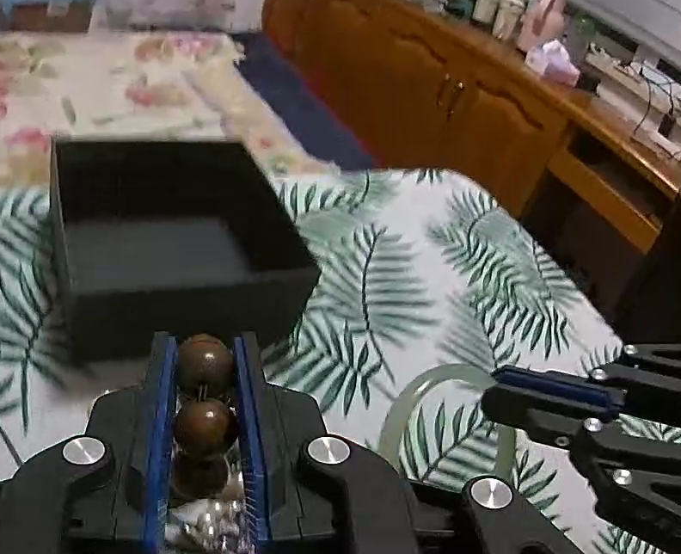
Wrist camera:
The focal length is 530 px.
Query: delta depth the surface at column 336, row 244 vs the surface at column 172, row 247 (cm)? Leave out the unit.
Result: 6.7
Query: Out of the surface at column 283, row 82 and the surface at column 334, row 487, which is closer in?
Result: surface at column 334, row 487
Query: Which has the lower depth value, the surface at column 297, row 476 or the surface at column 426, row 93?
Result: surface at column 297, row 476
Query: Please tell me the depth of the surface at column 269, row 526 as seen from the camera. I need it in cm. Leave out the unit.
Result: 6.6
Query: Taking depth into account, what's the distance between the surface at column 172, row 247 and the surface at column 336, row 244 (cm)? Leave out the unit.
Result: 12.3
Query: What's the straight distance from the surface at column 269, row 526 over to the surface at column 283, row 82 (cm)? Leave out the unit.
Result: 134.4
Query: how far is the surface at column 334, row 487 from the surface at column 297, row 476 in real life
I need it in cm. Leave out the unit.
Result: 0.6
